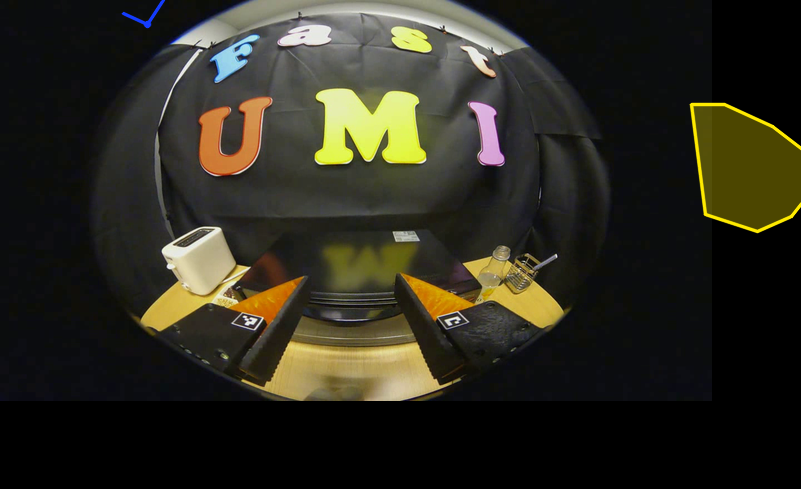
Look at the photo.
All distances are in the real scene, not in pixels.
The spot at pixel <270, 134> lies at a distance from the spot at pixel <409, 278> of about 51.9 cm.
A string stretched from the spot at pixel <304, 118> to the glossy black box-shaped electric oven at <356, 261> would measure 44.7 cm.
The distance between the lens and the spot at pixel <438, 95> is 43.4 cm.
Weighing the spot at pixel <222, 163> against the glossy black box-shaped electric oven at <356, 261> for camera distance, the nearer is the glossy black box-shaped electric oven at <356, 261>.
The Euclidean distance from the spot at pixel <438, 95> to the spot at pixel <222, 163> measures 74.9 cm.
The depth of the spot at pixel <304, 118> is 43.7 cm.
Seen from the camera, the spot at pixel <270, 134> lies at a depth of 43.8 cm.
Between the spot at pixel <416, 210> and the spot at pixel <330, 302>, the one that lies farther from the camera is the spot at pixel <416, 210>.
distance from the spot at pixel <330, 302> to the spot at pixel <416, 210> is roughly 41.6 cm
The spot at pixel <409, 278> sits 12.9 cm from the camera.
